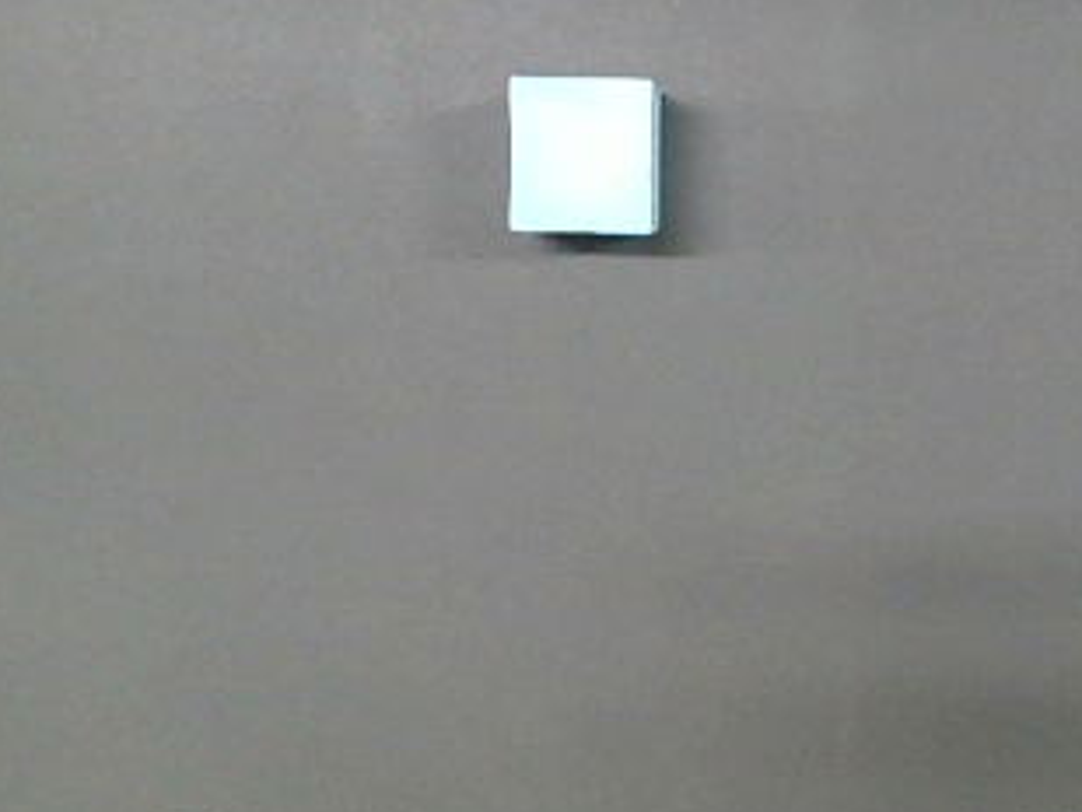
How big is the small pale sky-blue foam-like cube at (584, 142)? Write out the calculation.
True span ≈ 6.1 cm
Edge pixels: (584, 78), (584, 232)
Span in the image = 232 - 78 = 154 px
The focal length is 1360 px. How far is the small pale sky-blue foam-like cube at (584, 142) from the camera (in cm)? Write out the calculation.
Distance from the camera = focal length × true span / span in the image = 1360 × 6.1 / 154 = 53.9 cm
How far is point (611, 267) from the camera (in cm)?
61.3
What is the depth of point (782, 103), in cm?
60.2
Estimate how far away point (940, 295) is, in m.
0.612
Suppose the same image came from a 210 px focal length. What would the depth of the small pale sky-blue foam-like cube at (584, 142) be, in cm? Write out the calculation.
Distance from the camera = focal length × true span / span in the image = 210 × 6.1 / 154 = 8.3 cm
